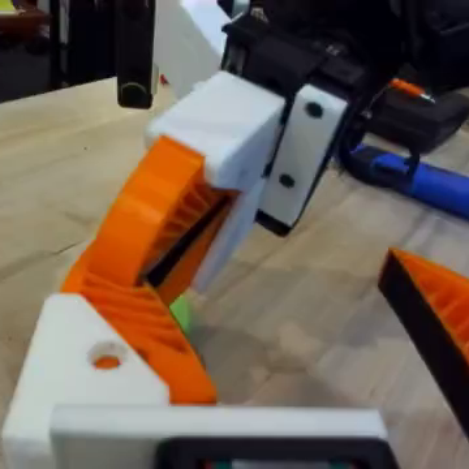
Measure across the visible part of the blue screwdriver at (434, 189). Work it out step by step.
Actual size ≈ 4.5 cm
Endpoints: (429, 205), (442, 170)
Size in pixels = √((442 − 429)² + (205 − 170)²) = 37 px
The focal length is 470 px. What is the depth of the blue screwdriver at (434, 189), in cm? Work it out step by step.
Depth = focal length × actual size ÷ size in pixels = 470 × 4.5 ÷ 37 = 57.2 cm
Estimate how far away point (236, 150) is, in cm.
16.4
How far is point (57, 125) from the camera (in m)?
0.65
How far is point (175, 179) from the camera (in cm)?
15.1
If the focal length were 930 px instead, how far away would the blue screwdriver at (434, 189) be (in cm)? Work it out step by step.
Depth = focal length × actual size ÷ size in pixels = 930 × 4.5 ÷ 37 = 113.1 cm
